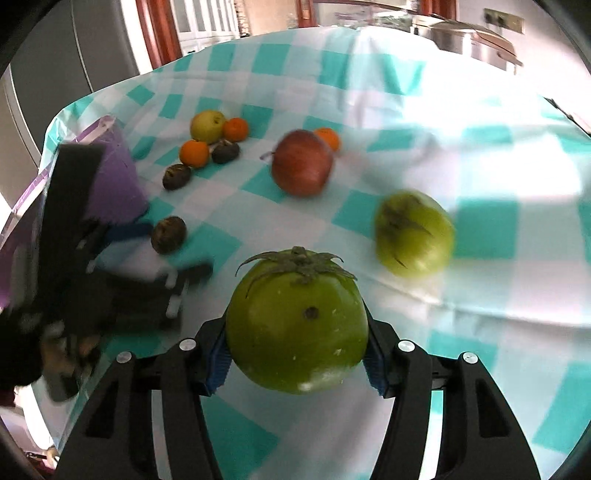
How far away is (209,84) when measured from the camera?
312mm

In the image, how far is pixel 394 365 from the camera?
67mm

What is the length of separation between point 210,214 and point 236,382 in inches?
6.15

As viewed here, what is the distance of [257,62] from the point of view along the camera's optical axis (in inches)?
10.50

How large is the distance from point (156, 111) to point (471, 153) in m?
0.551

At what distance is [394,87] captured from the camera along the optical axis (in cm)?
21.3

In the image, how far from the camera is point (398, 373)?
0.209ft

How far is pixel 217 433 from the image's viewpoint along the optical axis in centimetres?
9.8

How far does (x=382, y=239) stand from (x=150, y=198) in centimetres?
26.7

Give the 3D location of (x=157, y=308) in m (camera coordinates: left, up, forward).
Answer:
(0.081, -0.037, 0.112)

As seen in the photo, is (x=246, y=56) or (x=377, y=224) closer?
(x=377, y=224)

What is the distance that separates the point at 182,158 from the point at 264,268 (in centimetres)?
24.8

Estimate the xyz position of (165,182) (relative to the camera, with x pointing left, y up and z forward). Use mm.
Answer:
(164, 79, 244)

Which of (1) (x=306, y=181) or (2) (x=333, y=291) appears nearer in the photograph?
(2) (x=333, y=291)

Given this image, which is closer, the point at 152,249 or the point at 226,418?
the point at 226,418

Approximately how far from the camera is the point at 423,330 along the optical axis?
0.433 feet

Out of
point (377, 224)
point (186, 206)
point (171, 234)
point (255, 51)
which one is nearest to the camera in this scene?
point (377, 224)

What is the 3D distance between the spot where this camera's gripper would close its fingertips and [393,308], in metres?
0.070

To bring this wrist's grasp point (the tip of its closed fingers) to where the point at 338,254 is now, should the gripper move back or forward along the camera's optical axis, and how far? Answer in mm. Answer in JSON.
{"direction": "forward", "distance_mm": 48}

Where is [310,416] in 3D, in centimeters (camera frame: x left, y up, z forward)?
(-0.8, -10.1, 10.7)

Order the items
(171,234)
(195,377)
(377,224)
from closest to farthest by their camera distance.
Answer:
(195,377) → (377,224) → (171,234)

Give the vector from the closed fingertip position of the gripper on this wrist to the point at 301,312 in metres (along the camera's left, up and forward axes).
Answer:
(-0.001, 0.014, -0.054)

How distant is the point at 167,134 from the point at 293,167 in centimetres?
33.1

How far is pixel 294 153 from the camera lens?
0.184m

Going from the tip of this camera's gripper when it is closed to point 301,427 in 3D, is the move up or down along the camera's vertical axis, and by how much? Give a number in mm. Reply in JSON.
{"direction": "down", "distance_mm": 71}

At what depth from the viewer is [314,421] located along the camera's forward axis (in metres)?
0.104

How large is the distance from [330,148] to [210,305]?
171 millimetres
